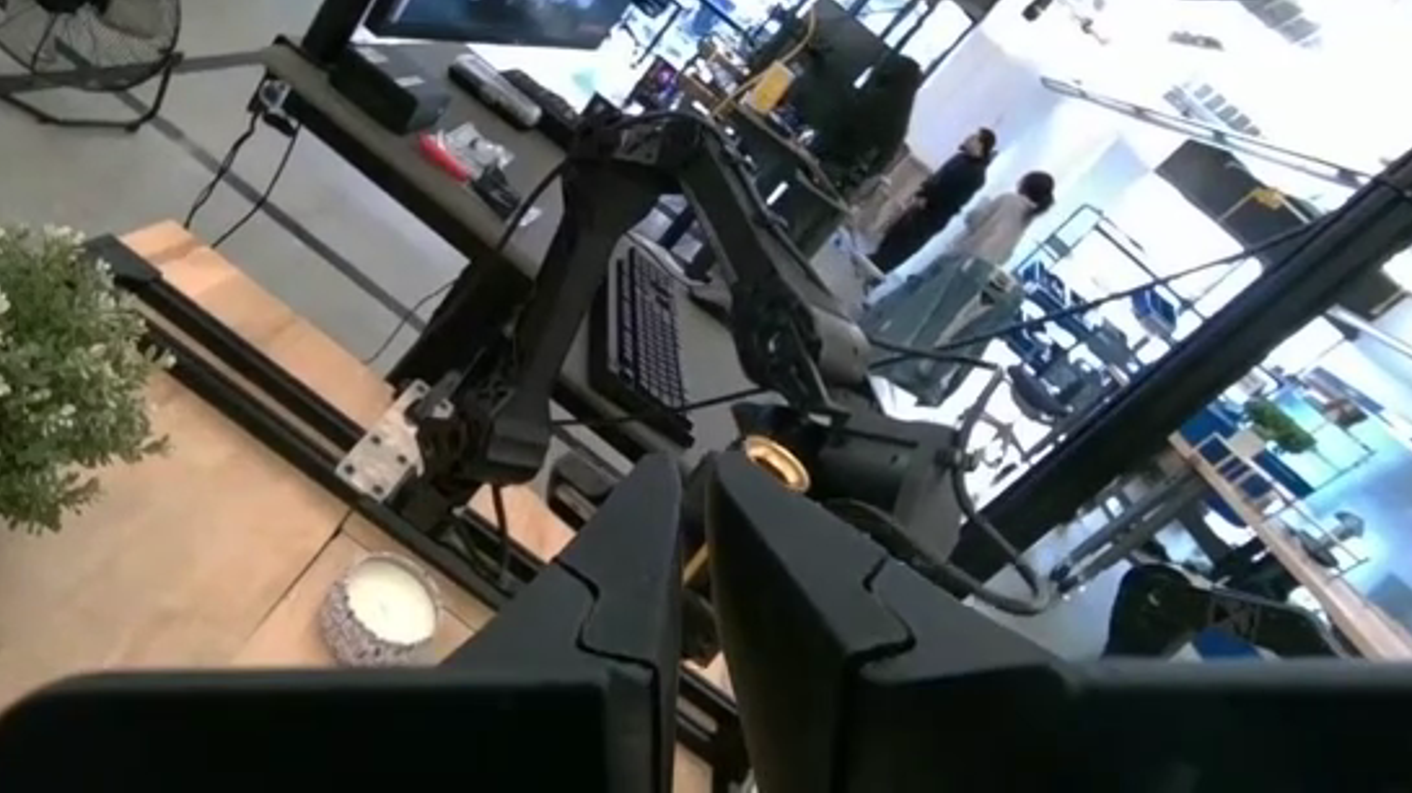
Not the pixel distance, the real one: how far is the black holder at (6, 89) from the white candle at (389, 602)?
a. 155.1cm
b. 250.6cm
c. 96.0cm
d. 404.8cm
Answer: b
